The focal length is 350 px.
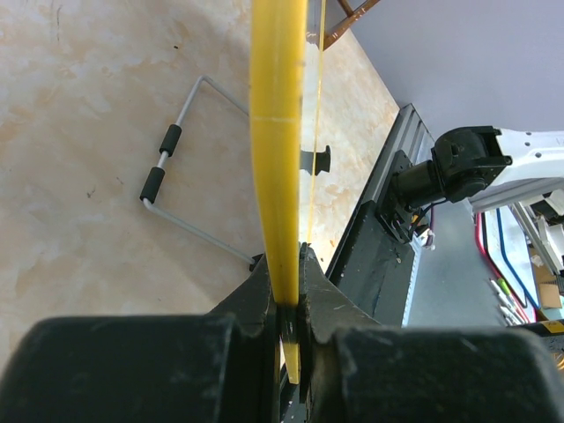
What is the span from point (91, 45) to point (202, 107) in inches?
3.76

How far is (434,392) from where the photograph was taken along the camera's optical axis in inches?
1.20

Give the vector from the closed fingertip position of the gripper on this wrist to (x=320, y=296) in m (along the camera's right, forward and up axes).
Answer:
(0.008, -0.055, -0.004)

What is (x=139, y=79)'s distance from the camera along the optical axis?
0.274m

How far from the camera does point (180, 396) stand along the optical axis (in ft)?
0.099

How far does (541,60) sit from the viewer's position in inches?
24.61

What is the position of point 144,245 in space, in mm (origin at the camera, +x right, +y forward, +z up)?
(-96, 232, -23)

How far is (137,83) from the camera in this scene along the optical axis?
272 mm

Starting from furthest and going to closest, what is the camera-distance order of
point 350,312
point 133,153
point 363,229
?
point 363,229, point 133,153, point 350,312

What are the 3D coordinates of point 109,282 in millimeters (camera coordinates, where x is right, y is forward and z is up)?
(-108, 209, -43)

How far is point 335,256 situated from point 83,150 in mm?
262

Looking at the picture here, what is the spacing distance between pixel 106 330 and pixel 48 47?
0.274 meters

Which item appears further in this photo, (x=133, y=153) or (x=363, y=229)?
(x=363, y=229)

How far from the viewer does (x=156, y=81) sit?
0.939 ft

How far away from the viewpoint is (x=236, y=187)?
0.309m

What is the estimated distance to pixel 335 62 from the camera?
1.839ft

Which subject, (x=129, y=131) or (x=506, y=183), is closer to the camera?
(x=129, y=131)

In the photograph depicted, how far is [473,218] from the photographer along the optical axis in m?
0.823

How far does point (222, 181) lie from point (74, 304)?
0.149m

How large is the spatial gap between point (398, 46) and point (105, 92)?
2.033 ft

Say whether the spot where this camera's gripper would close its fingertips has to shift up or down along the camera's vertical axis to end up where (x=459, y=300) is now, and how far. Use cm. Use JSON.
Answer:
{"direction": "down", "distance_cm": 13.4}

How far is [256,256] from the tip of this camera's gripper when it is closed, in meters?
0.152

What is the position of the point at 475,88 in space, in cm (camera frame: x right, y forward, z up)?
(38.3, 69.1, 25.1)

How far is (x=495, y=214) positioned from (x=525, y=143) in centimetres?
58.0

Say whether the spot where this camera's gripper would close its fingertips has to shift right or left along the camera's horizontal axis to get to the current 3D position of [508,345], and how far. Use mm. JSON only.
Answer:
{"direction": "right", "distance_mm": 21}

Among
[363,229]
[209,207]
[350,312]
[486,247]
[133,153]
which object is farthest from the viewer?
[486,247]

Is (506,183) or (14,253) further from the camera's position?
(506,183)
